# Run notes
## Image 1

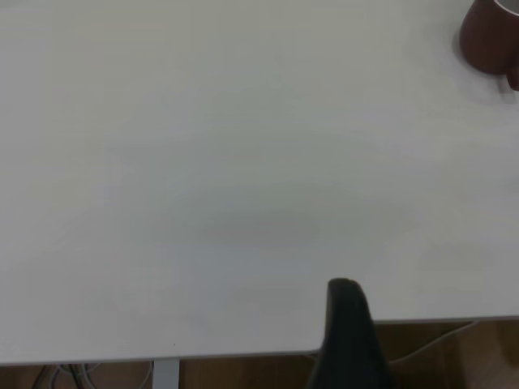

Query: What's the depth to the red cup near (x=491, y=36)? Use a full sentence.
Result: The estimated depth of the red cup near (x=491, y=36) from the camera is 53.5cm.
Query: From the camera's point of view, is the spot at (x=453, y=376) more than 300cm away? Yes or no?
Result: no
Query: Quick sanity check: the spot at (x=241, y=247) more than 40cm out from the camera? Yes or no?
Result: yes
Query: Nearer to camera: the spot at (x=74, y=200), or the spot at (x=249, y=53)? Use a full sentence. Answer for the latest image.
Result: Between the spot at (x=74, y=200) and the spot at (x=249, y=53), the lens is nearest to the spot at (x=74, y=200).
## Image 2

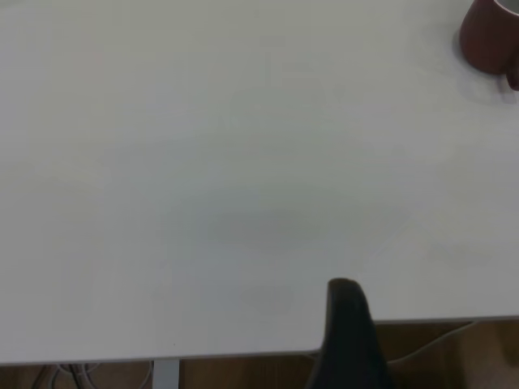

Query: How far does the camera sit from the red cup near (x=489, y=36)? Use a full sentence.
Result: The red cup near (x=489, y=36) is at a depth of 53.7cm.
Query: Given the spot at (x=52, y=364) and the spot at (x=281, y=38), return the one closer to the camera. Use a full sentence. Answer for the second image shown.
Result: The nearer to the camera, of the spot at (x=52, y=364) and the spot at (x=281, y=38), is the spot at (x=52, y=364).
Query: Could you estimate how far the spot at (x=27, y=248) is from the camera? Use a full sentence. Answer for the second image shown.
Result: The spot at (x=27, y=248) is at a depth of 48.5cm.
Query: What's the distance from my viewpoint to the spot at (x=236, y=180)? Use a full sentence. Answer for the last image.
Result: The camera sees the spot at (x=236, y=180) at a depth of 51.6cm.
